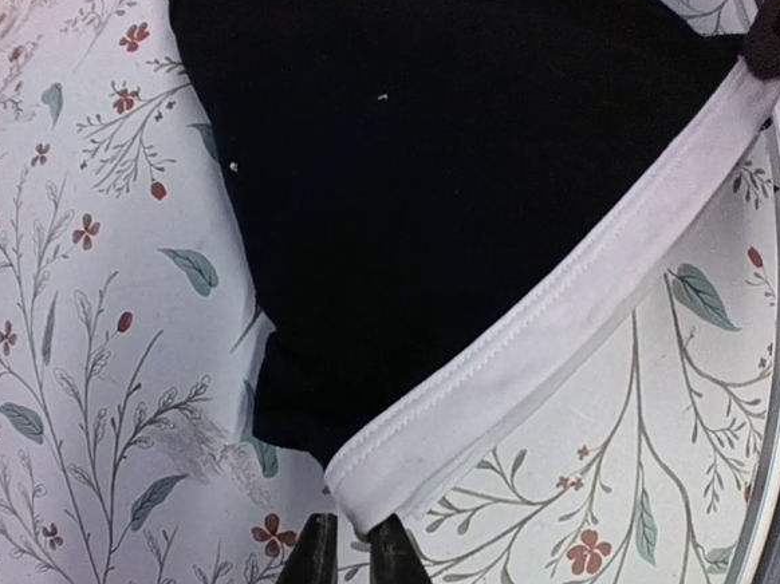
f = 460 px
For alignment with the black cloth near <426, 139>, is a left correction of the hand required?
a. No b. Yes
a. No
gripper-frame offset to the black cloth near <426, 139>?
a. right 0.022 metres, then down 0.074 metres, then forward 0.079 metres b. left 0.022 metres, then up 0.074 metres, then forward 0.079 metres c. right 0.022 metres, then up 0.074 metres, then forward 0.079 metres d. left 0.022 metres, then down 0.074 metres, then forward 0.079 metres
c. right 0.022 metres, then up 0.074 metres, then forward 0.079 metres
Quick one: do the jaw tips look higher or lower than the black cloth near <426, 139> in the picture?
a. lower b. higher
a. lower
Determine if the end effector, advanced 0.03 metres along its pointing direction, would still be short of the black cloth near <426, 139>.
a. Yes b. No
a. Yes
